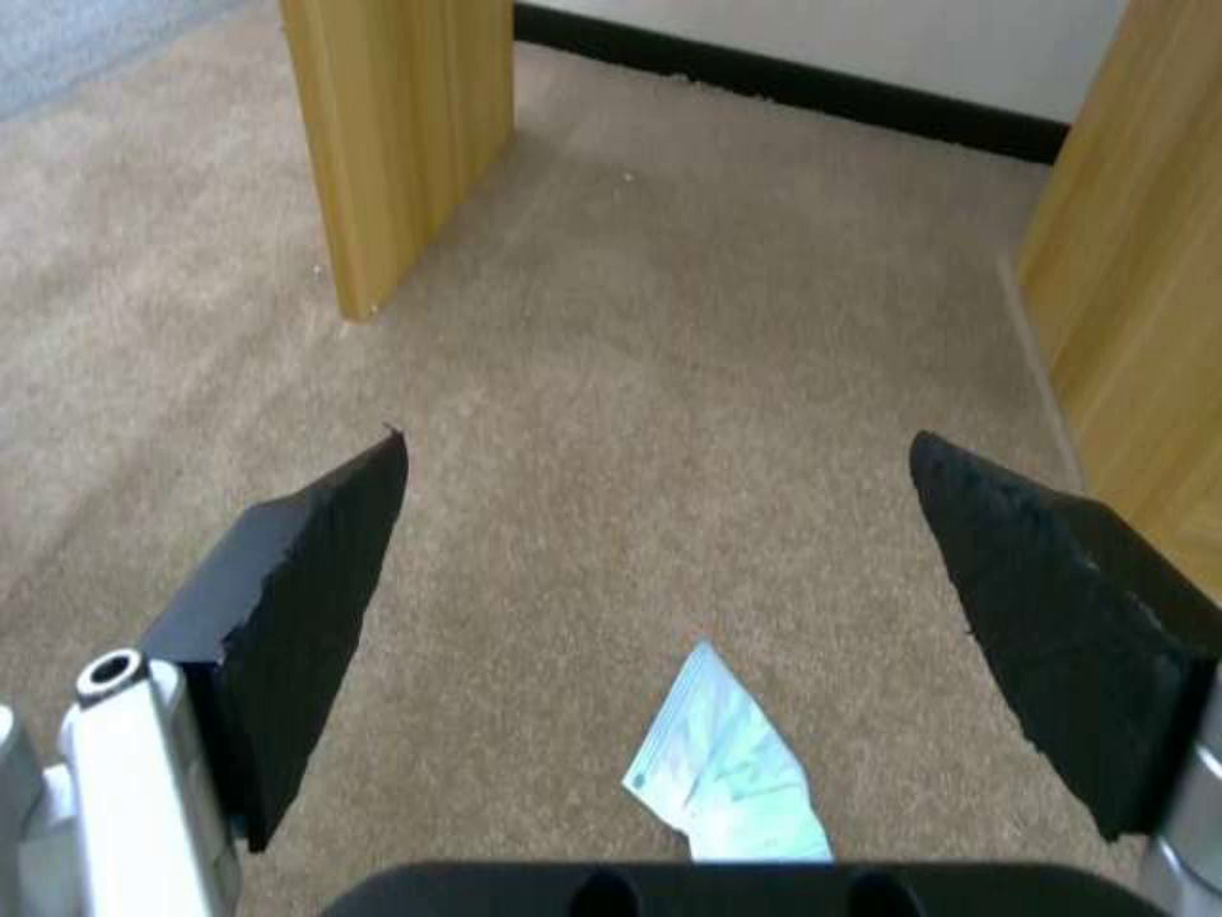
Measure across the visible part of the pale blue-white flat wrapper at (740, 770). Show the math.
Real size ≈ 7.8 cm
Endpoints: (671, 828), (781, 738)
Size in pixels = sqrt((781 - 671)^2 + (828 - 738)^2) = 142 px
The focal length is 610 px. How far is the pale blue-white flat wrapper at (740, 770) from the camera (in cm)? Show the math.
Distance from the camera = focal length * real size / size in pixels = 610 * 7.8 / 142 = 33.5 cm
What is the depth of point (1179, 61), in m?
0.508
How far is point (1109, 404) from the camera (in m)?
0.516
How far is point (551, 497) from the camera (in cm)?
48.3
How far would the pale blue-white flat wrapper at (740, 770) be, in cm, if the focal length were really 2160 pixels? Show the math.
Distance from the camera = focal length * real size / size in pixels = 2160 * 7.8 / 142 = 118.6 cm
